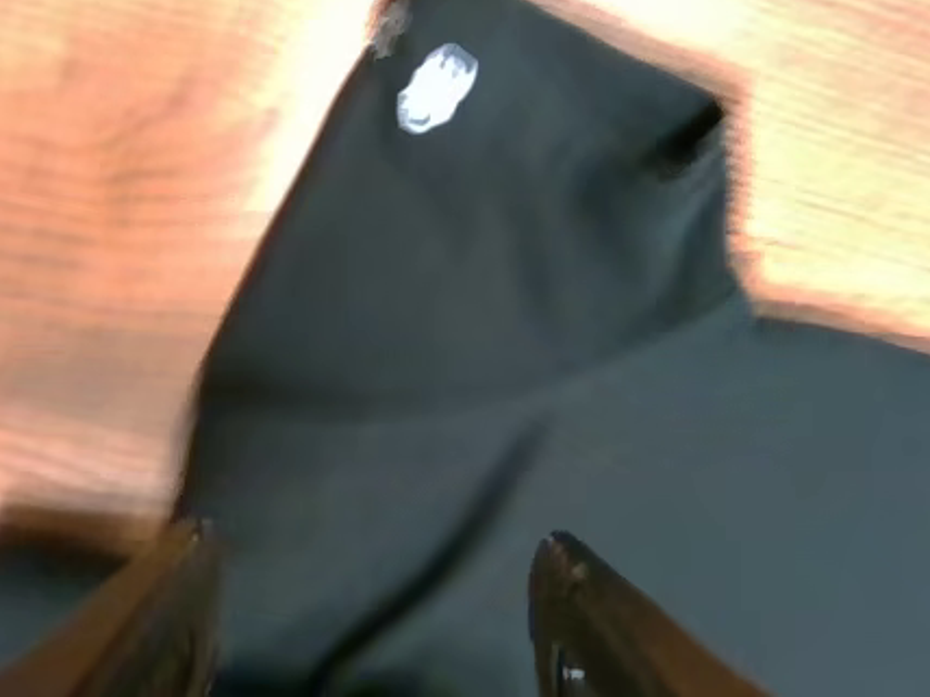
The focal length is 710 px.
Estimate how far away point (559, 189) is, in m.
0.25
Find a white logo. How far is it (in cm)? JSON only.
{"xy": [444, 79], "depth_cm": 23.9}
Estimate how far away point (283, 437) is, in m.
0.25
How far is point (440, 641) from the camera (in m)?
0.27
